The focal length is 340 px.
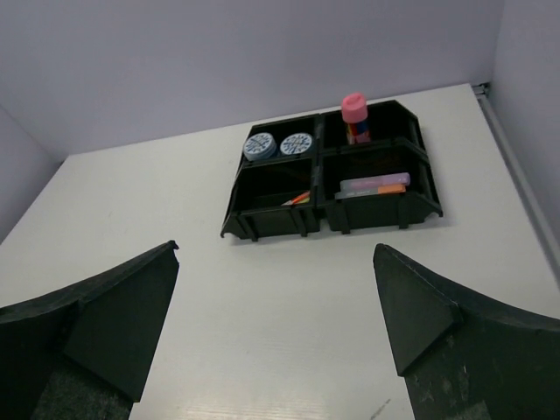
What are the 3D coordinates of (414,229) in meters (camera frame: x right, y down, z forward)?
(0.196, 0.034, 0.531)

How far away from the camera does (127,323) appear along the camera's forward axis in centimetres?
10.4

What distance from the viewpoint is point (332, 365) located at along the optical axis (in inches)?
17.12

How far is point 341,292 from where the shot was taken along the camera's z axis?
0.50 metres

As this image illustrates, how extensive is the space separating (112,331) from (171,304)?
1.663 feet

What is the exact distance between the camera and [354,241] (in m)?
0.55

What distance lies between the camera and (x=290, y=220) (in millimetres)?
555

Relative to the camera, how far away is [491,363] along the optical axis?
0.207 ft

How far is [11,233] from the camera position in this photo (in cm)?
83.9

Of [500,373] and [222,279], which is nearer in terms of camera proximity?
[500,373]

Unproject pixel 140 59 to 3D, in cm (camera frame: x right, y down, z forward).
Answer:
(-33.2, -33.2, 76.6)

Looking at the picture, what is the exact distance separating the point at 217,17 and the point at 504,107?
1.942 ft

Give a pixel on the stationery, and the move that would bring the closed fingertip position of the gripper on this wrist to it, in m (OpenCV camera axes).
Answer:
(374, 185), offset (0.150, -0.057, 0.428)

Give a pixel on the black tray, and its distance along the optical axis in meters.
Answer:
(271, 220), 0.566 meters

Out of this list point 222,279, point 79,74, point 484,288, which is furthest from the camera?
point 79,74

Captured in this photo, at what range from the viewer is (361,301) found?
47.9cm

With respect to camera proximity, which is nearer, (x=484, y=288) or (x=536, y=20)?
(x=484, y=288)

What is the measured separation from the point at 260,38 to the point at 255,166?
0.939 feet

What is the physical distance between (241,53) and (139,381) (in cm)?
73.1
